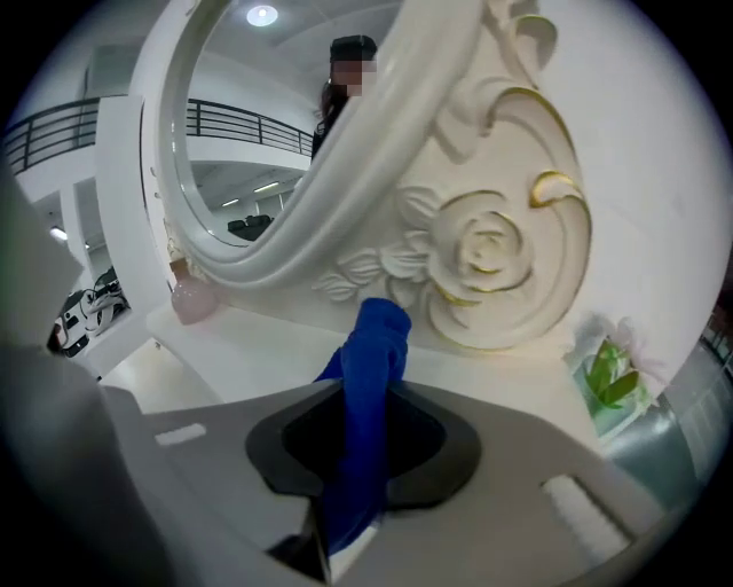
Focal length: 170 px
Q: the cloth at (372, 343) further than 3.8 cm from cam
Return a boolean.
A: true
Q: I'm checking: the rose carving at (486, 250) further than 16 cm from the camera? Return a boolean.
A: false
Q: does point (285, 224) sit closer to the lens than point (243, 244) does
Return a boolean.
A: true
